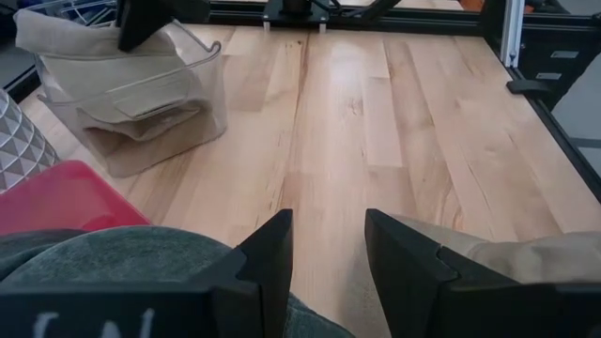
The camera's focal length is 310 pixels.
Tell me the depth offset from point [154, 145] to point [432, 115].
0.081 m

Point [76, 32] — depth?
0.281 m

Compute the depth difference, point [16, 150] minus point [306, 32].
-0.313 m

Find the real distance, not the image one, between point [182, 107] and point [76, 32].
0.112 m

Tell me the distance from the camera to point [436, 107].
0.440 m

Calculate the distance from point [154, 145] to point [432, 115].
0.364 m

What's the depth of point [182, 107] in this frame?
0.328 m

